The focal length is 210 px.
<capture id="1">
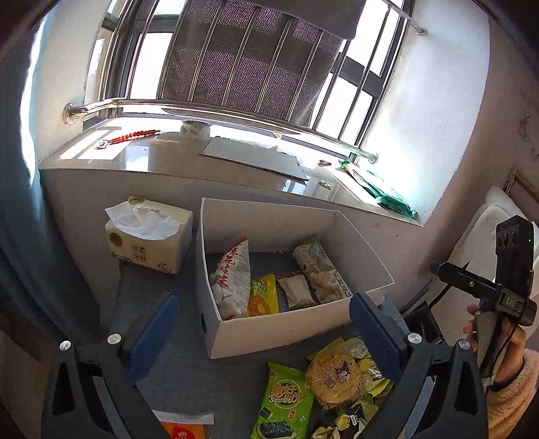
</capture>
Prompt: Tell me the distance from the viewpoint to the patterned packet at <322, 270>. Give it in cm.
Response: 37.7 centimetres

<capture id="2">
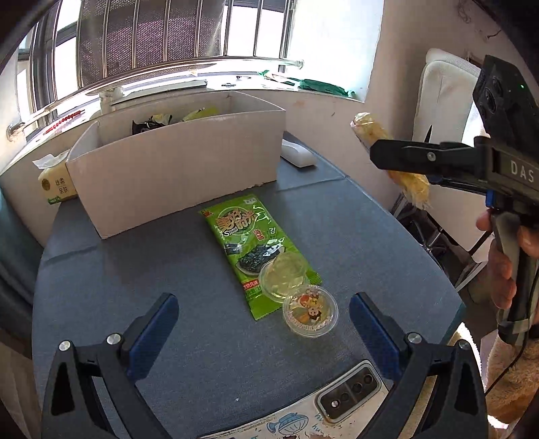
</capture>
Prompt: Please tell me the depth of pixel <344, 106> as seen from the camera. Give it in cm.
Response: 53.8 centimetres

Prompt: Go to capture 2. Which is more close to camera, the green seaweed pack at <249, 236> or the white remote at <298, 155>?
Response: The green seaweed pack

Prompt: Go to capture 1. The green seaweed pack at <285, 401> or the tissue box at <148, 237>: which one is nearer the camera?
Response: The green seaweed pack

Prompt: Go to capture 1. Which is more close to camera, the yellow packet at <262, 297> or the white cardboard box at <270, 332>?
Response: The white cardboard box

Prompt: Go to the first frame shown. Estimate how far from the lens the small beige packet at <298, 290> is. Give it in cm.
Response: 35.9 centimetres

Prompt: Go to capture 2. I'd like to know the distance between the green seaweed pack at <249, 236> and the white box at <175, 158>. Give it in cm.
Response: 12.4 centimetres

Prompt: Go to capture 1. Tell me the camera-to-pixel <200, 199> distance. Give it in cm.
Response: 38.2 centimetres

